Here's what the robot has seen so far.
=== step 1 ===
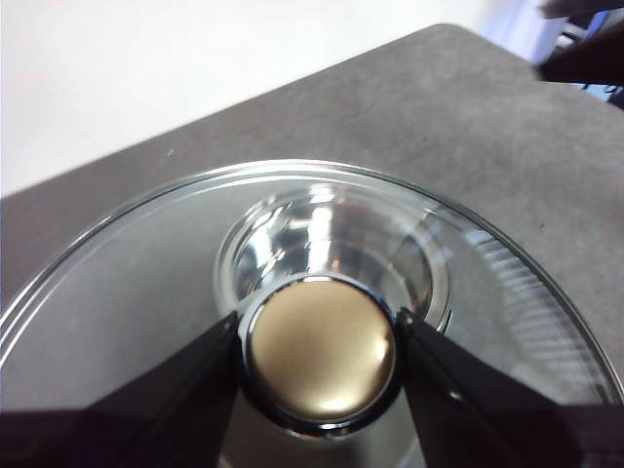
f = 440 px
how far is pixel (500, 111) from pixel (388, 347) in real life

Around 0.840m

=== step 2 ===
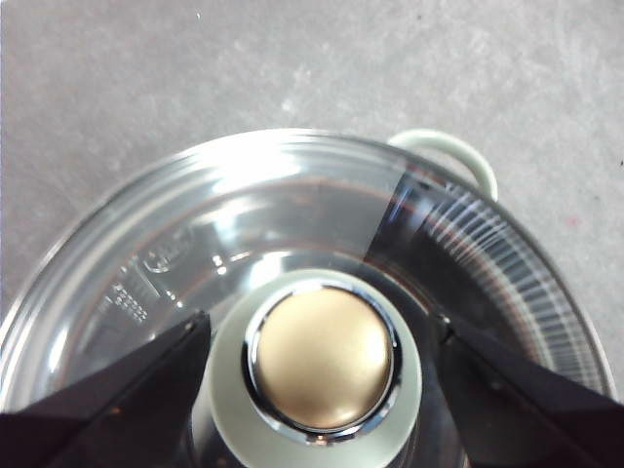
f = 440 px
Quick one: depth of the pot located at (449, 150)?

Around 0.255m

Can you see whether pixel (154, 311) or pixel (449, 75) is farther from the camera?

Pixel (449, 75)

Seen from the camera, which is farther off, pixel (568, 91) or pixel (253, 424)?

Pixel (568, 91)

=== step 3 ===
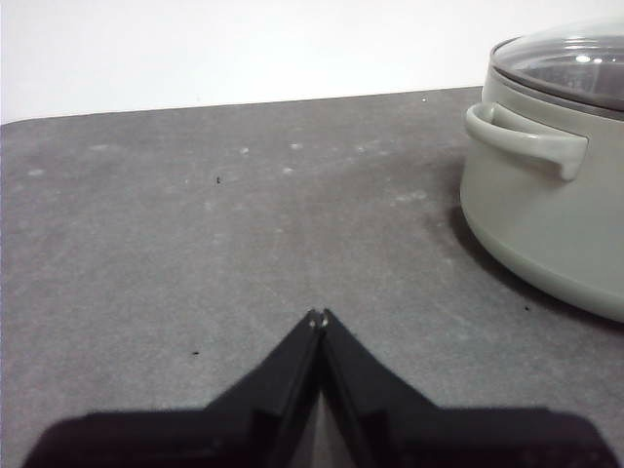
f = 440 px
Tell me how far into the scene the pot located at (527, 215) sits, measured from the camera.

Around 0.275m

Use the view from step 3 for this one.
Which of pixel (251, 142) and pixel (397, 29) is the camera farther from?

Pixel (397, 29)

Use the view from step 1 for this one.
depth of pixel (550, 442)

Around 0.061m

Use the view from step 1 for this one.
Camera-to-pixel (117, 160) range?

Around 0.752m

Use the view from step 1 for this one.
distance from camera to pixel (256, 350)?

Around 0.111m

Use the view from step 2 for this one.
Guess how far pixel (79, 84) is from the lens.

Around 0.403m

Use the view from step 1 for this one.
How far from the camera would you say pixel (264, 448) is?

Around 0.122m

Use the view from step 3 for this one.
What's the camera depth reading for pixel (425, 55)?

Around 0.740m

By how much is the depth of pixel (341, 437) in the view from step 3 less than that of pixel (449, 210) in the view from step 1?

0.126m

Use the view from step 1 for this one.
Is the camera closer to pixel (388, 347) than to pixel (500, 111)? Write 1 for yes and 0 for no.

1

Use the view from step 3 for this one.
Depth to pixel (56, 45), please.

Around 0.639m

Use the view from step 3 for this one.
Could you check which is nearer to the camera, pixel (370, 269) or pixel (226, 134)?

Pixel (370, 269)

